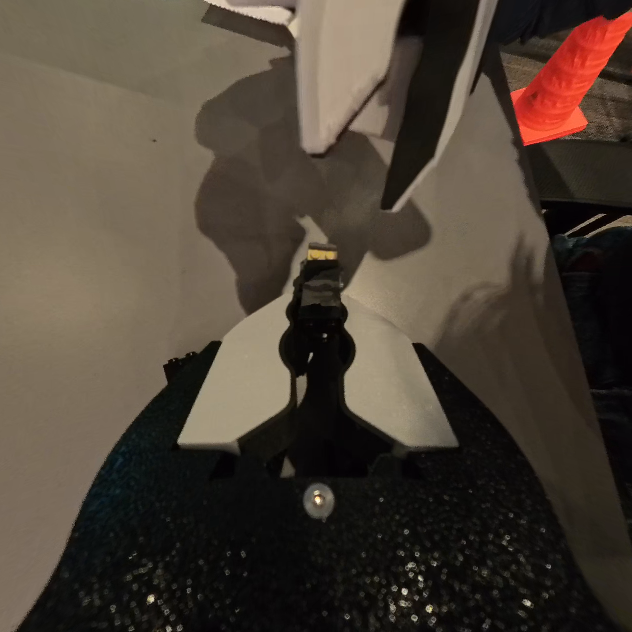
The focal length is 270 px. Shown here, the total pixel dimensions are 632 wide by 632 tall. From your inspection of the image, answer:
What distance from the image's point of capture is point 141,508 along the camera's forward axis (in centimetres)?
5.2

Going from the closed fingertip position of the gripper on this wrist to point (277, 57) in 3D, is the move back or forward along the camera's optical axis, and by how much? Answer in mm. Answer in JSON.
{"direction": "forward", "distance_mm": 56}

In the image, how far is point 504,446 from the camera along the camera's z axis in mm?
63

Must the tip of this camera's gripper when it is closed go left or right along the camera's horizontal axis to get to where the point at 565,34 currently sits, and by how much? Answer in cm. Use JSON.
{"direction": "right", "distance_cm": 145.0}

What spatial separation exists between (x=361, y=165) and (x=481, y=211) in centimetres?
9.1

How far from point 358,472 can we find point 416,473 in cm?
7.8

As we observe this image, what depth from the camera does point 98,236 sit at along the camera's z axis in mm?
141

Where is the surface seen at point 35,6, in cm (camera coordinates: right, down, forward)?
(-18.8, -20.8, 17.8)

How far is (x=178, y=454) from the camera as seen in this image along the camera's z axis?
6.1cm

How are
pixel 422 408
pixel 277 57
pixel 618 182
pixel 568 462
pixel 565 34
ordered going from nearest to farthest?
pixel 422 408, pixel 568 462, pixel 277 57, pixel 618 182, pixel 565 34

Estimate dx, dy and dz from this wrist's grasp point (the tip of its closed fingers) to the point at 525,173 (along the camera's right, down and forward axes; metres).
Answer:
(0.162, -0.101, 0.062)

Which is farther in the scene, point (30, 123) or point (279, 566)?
point (30, 123)

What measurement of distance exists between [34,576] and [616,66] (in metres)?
2.818

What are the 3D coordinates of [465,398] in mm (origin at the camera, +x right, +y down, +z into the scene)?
(42, 23, 75)

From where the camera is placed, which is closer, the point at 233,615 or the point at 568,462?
the point at 233,615

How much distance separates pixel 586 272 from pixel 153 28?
0.389m

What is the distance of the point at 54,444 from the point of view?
0.369 ft

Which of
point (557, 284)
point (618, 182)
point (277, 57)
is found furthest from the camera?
point (618, 182)

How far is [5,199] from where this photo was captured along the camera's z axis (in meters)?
0.139

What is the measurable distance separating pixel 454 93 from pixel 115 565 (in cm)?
14.7

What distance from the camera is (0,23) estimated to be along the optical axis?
0.169 metres

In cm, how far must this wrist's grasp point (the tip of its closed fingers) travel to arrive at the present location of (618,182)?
40.0

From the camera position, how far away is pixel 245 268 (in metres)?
0.149

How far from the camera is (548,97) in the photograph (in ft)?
3.671

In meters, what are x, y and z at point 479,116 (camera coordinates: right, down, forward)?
(0.134, -0.163, 0.217)

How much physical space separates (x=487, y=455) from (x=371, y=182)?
0.172 metres
